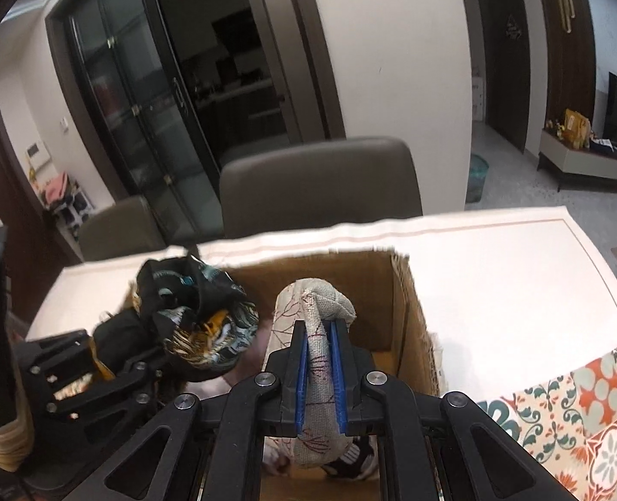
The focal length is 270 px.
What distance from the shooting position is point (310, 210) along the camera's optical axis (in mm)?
469

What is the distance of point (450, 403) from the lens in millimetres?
60

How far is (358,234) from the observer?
404mm

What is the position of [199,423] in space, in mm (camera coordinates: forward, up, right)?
(60, -50, -32)

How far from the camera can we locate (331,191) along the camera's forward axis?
1.479 ft

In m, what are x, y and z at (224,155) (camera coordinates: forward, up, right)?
(3.047, 1.192, -1.058)

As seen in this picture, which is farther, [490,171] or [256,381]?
[490,171]

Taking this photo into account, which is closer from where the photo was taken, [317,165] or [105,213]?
[317,165]

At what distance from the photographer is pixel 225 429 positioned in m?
0.054

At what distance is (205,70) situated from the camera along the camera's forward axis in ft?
8.825

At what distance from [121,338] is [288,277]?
122 millimetres

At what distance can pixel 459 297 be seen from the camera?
0.282m

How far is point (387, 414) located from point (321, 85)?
44.91 inches

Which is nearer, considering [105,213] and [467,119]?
[105,213]

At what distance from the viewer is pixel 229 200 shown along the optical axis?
0.493 meters

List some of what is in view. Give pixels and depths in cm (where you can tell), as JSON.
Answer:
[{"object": "scarf", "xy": [198, 319], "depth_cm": 14.7}, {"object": "white cloth", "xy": [508, 284], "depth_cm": 27.1}, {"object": "patterned tile-print cloth", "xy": [572, 413]}]

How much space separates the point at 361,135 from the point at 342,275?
41.55 inches
